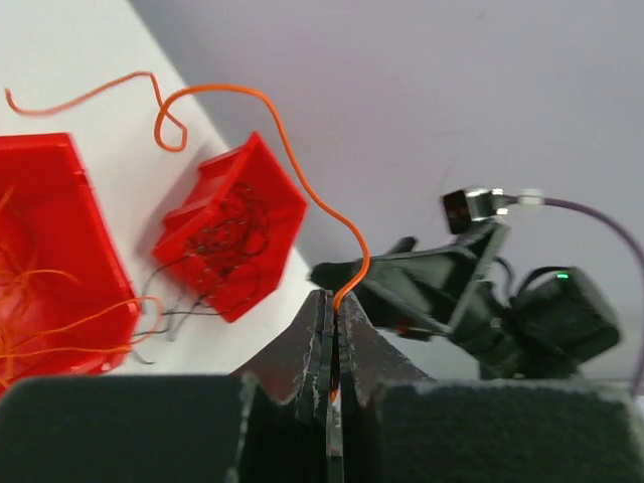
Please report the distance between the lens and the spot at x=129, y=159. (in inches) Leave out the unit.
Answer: 17.6
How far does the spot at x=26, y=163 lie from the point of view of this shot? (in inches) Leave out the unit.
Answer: 11.8
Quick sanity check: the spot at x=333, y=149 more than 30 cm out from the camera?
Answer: Yes.
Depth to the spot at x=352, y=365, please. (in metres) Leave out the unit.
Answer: 0.080
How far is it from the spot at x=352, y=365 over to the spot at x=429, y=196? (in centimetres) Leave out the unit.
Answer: 55.0
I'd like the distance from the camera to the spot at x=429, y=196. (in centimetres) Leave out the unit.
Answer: 60.4
